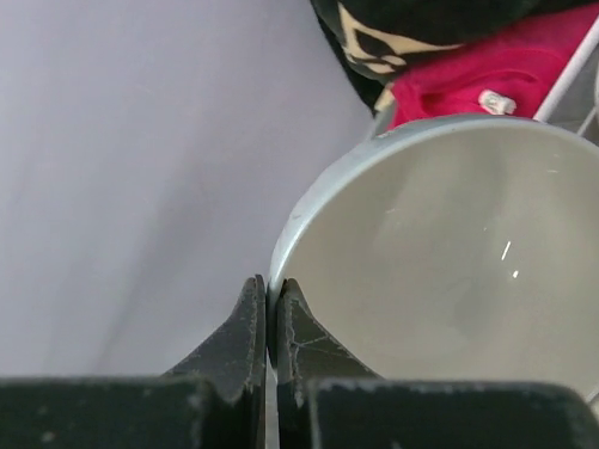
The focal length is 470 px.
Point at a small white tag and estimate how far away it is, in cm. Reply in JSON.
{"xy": [496, 104], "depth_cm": 36.1}
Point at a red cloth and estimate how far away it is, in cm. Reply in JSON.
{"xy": [517, 65], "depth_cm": 37.2}
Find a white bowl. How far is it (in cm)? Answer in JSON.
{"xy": [469, 247], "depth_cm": 16.8}
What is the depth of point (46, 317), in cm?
63.6
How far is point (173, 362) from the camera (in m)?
0.734
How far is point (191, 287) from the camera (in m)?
0.683
